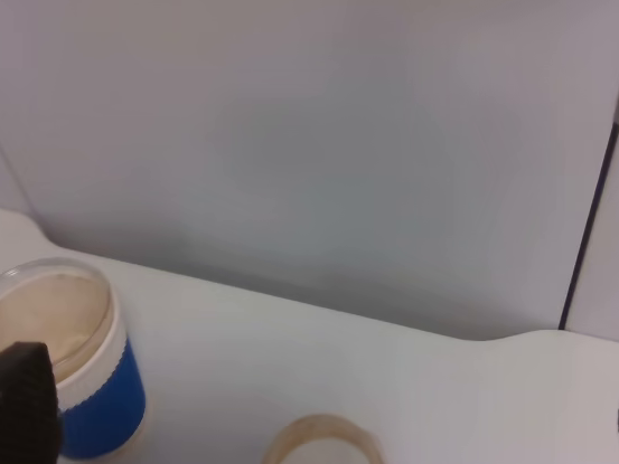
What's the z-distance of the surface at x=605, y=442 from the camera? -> about 41.4 cm
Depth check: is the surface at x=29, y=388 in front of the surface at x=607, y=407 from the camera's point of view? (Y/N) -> Y
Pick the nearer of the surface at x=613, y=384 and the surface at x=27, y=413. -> the surface at x=27, y=413
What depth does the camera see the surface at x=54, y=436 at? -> about 11.5 cm
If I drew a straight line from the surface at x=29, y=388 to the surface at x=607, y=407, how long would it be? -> about 41.2 cm
